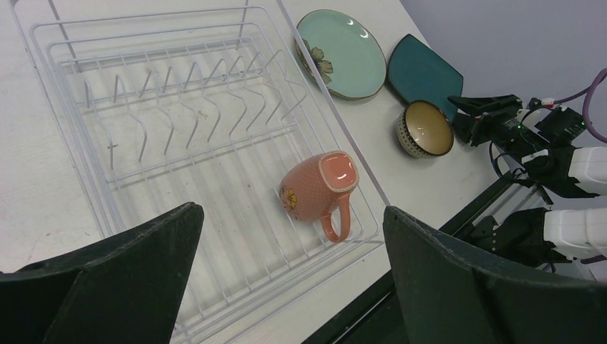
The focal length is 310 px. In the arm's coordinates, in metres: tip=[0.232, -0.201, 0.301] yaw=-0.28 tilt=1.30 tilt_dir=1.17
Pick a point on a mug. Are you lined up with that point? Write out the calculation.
Mug: at (319, 183)
Going straight down, the gripper lands at: (210, 267)
Gap right in the image ≈ 0.095 m
Gap up in the image ≈ 0.086 m
Image right, in the arm's axes = (cos(yaw), sin(yaw)) = (cos(-0.28), sin(-0.28)) = (0.961, -0.276)
Image up, in the arm's axes = (-sin(yaw), cos(yaw)) = (0.276, 0.961)
Move = gap right · image right + gap up · image up = 0.095 · (0.961, -0.276) + 0.086 · (0.276, 0.961) = (0.115, 0.056) m
Target = tip + move = (0.232, -0.201) + (0.115, 0.056) = (0.347, -0.145) m
Length of the move = √(0.115² + 0.056²) = 0.128 m
Lined up (within 0.02 m)? 0.128 ≥ 0.02, so no
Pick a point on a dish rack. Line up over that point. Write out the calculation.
Dish rack: at (188, 110)
Going straight down, the gripper lands at: (210, 267)
Gap right in the image ≈ -0.057 m
Gap up in the image ≈ 0.219 m
Image right, in the arm's axes = (cos(yaw), sin(yaw)) = (cos(-0.28), sin(-0.28)) = (0.961, -0.276)
Image up, in the arm's axes = (-sin(yaw), cos(yaw)) = (0.276, 0.961)
Move = gap right · image right + gap up · image up = -0.057 · (0.961, -0.276) + 0.219 · (0.276, 0.961) = (0.006, 0.226) m
Target = tip + move = (0.232, -0.201) + (0.006, 0.226) = (0.238, 0.025) m
Length of the move = √(0.006² + 0.226²) = 0.226 m
Lined up before moving (within 0.02 m)? 0.226 ≥ 0.02, so no
